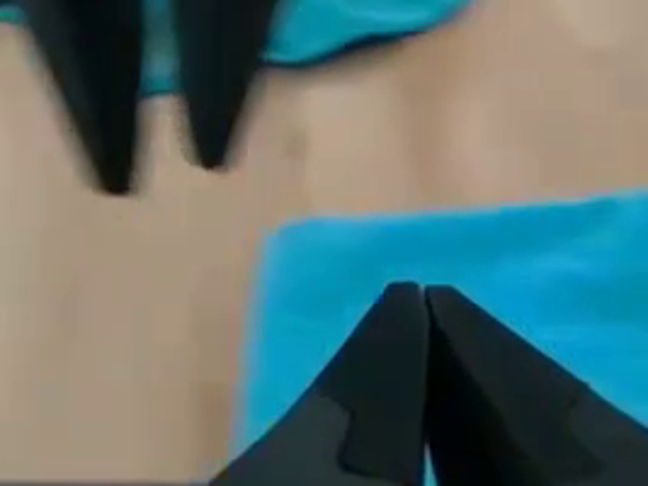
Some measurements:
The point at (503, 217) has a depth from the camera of 29.6 cm.
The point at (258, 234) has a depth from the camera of 32.3 cm.
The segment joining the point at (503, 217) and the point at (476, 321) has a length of 21.1 cm.
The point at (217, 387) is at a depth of 27.4 cm.
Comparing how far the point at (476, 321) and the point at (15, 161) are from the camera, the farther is the point at (15, 161).
